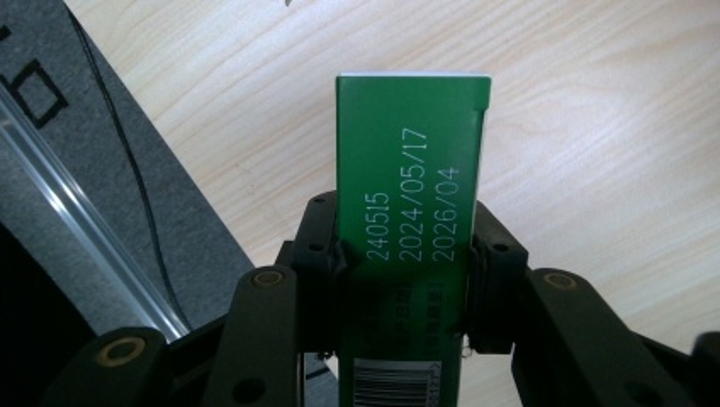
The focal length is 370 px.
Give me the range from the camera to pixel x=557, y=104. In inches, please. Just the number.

8.0

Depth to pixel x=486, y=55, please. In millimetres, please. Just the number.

200

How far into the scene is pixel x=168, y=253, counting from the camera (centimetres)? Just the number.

94.2

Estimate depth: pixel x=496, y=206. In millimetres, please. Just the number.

221

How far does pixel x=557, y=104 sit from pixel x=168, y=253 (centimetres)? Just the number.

96.9

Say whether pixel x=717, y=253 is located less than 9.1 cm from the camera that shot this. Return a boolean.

false

